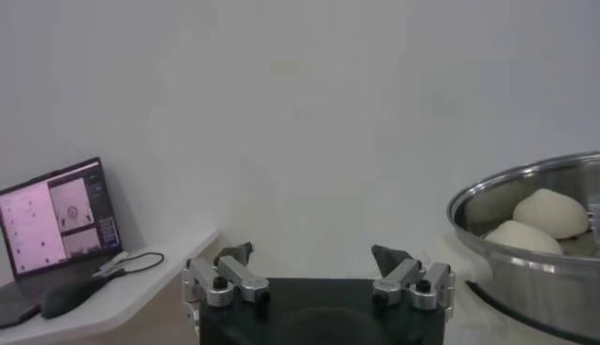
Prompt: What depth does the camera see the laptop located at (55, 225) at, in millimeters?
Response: Around 778 millimeters

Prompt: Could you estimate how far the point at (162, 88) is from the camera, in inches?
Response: Around 28.5 inches

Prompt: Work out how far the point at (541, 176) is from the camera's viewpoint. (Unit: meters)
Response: Around 0.414 meters

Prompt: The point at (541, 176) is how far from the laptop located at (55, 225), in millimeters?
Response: Around 1028 millimeters

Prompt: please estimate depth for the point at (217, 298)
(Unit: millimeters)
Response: Around 148 millimeters

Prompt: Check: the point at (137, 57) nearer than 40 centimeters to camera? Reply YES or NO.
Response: NO

